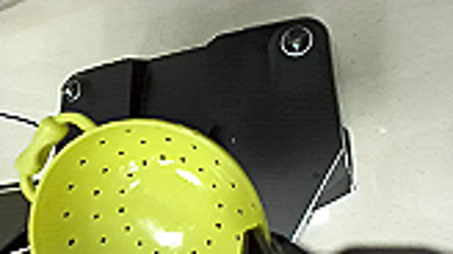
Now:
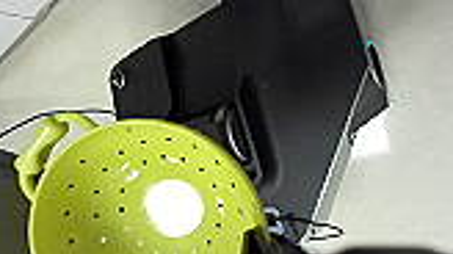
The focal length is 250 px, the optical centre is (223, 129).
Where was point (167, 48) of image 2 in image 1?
[139, 73]
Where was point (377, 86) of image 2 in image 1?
[346, 172]
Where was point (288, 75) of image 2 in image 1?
[260, 136]
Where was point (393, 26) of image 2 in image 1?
[359, 114]
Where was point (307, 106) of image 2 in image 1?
[273, 173]
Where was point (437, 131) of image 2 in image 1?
[385, 223]
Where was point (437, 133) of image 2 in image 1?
[384, 226]
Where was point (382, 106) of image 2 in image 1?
[346, 190]
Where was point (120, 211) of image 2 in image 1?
moved
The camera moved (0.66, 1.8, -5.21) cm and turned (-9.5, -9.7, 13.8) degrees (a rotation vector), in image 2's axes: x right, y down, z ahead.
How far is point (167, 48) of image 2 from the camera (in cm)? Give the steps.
Match in image 1: (139, 73)
Lens distortion: small
Corrected for the turn = (139, 73) rotated by (9.5, 9.7, -13.8) degrees = (165, 49)
Parallax in x = 165 - 167 = -2 px, too small to triangulate
Depth by eye: about 65.2 cm
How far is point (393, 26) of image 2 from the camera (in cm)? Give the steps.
Match in image 1: (359, 114)
Lens distortion: small
Corrected for the turn = (359, 114) rotated by (9.5, 9.7, -13.8) degrees = (412, 24)
Parallax in x = 412 - 393 = 19 px
Pixels from centre = 412 - 223 = 189 px
Depth = (focal length * move right - pixels from centre * move ahead) / parallax = (250 * 0.66 - 189 * (-5.21)) / 19 = (165 - (-984.69)) / 19 = 1149.69 / 19 = 60.5 cm
